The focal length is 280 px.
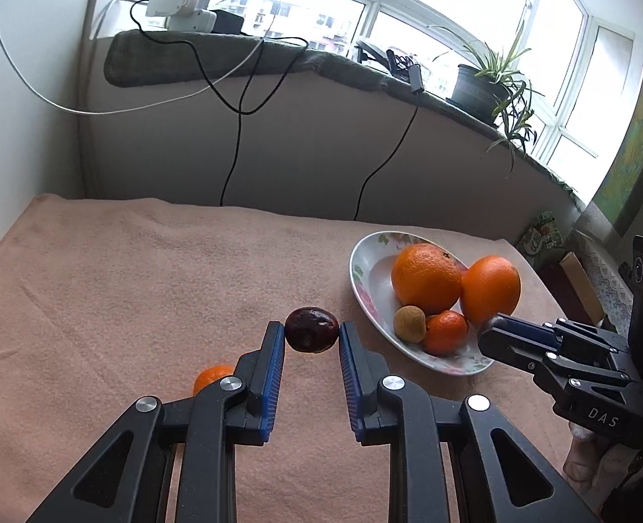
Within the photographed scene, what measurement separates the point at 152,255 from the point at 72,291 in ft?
0.274

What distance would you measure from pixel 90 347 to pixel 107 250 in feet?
0.335

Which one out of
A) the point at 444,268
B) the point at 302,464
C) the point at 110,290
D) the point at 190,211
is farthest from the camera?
the point at 190,211

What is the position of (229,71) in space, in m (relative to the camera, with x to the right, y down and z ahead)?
(-0.124, -0.260, 0.308)

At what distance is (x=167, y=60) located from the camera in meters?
0.269

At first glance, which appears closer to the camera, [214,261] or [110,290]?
[110,290]

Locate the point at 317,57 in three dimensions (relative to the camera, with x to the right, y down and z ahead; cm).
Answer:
(-0.3, -28.9, 32.4)

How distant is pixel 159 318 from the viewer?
185mm

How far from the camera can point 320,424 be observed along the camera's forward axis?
0.551 feet

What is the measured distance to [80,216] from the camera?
0.219 m

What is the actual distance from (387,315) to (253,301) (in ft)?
0.392

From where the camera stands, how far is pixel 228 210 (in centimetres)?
30.4

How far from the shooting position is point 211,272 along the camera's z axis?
0.767 feet

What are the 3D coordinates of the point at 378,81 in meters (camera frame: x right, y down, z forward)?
(0.091, -0.280, 0.372)

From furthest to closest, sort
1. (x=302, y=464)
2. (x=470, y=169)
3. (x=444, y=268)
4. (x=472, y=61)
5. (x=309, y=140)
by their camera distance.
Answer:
(x=472, y=61), (x=470, y=169), (x=309, y=140), (x=444, y=268), (x=302, y=464)

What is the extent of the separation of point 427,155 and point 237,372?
51.8 cm

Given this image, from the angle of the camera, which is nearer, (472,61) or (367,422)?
(367,422)

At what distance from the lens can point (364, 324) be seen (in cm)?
24.4

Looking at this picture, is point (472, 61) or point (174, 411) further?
point (472, 61)

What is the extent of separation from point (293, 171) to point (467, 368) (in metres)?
0.374

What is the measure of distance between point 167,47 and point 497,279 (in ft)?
1.584

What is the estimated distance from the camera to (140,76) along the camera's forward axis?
0.270 meters

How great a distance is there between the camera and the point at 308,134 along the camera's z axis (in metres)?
0.404
